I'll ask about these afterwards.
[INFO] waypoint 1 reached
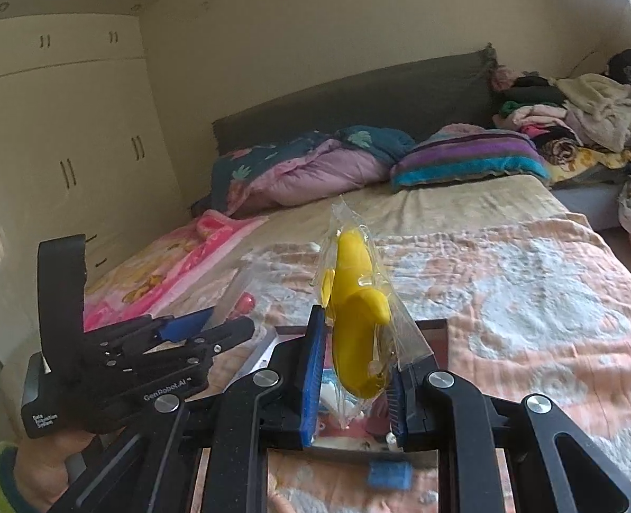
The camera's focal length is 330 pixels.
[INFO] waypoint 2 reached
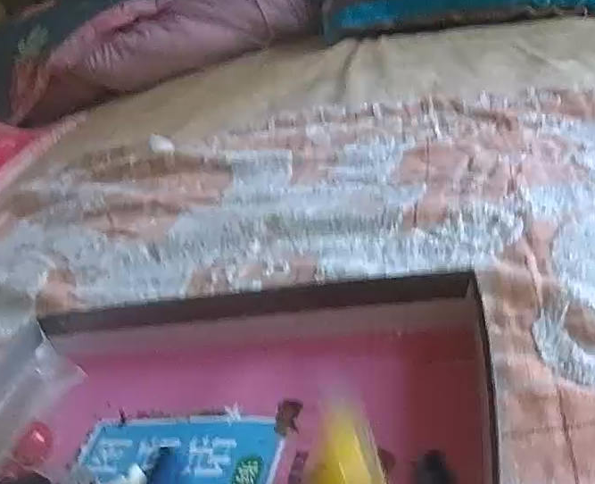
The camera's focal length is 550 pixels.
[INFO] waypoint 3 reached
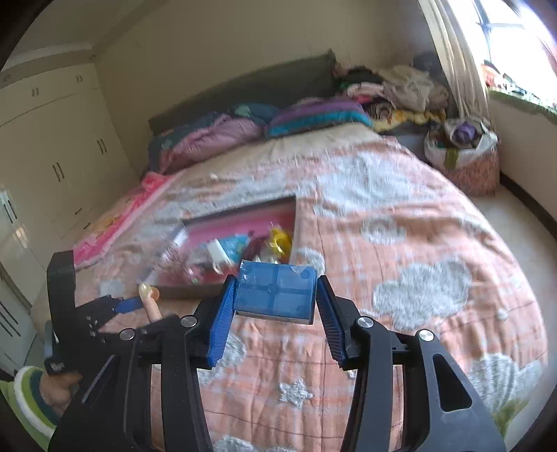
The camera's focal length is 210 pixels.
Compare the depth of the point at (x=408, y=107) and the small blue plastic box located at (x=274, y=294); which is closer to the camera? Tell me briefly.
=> Looks like the small blue plastic box located at (x=274, y=294).
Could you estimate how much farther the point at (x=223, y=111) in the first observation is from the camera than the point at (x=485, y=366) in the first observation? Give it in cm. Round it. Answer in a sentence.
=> My estimate is 213cm.
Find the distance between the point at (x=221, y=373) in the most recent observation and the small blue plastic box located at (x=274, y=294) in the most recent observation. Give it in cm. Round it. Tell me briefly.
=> Close to 18cm.
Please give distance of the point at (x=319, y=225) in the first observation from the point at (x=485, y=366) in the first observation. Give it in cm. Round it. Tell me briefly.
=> Approximately 86cm.
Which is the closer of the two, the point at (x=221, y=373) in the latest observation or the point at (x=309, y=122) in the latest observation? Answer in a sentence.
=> The point at (x=221, y=373) in the latest observation is the nearer one.
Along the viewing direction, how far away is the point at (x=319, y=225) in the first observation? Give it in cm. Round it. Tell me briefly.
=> Estimated at 117cm.
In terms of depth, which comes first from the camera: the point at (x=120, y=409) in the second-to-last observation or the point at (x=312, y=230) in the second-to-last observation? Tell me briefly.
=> Going with the point at (x=120, y=409) in the second-to-last observation.
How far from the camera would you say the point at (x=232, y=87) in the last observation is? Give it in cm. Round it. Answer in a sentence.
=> The point at (x=232, y=87) in the last observation sits about 180cm away.
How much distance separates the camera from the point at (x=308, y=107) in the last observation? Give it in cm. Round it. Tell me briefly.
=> About 112cm from the camera.
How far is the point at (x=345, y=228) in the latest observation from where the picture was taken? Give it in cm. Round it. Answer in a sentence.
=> Its depth is about 35cm.
